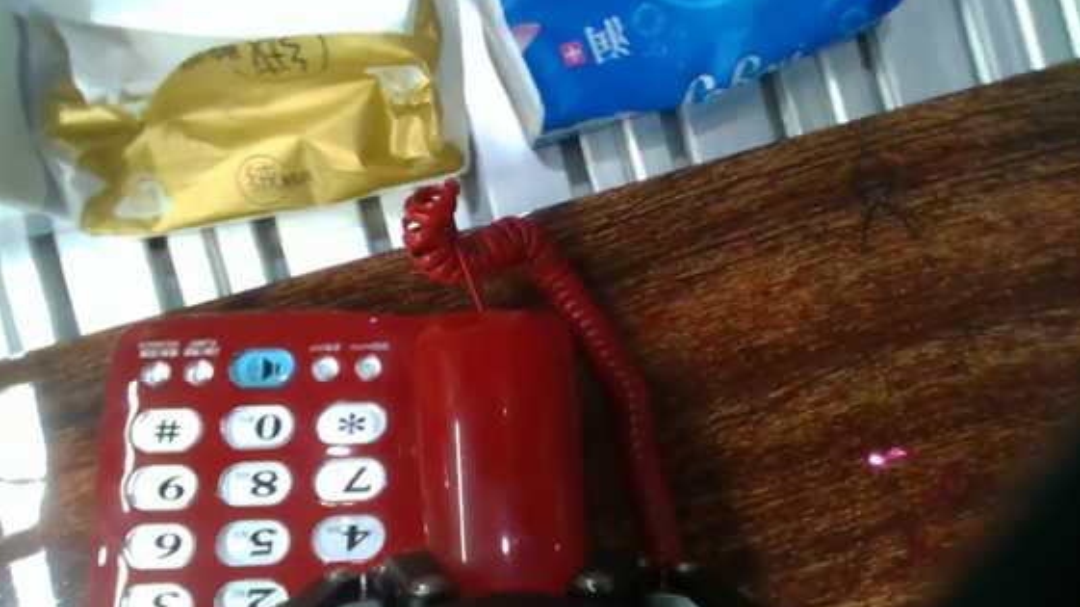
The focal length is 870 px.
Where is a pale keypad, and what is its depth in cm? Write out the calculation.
Location: (253, 486)
Opposite edges: (220, 484), (291, 484)
Apparent span = 291 - 220 = 71 px
Physical span ≈ 2.3 cm
Distance = focal length * physical span / apparent span = 870 * 2.3 / 71 = 28.2 cm
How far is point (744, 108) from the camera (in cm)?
33.3
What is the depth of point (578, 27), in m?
0.29
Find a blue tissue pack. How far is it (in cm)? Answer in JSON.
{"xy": [676, 39], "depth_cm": 29.4}
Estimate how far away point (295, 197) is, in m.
0.30
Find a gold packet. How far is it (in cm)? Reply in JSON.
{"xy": [233, 106], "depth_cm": 29.3}
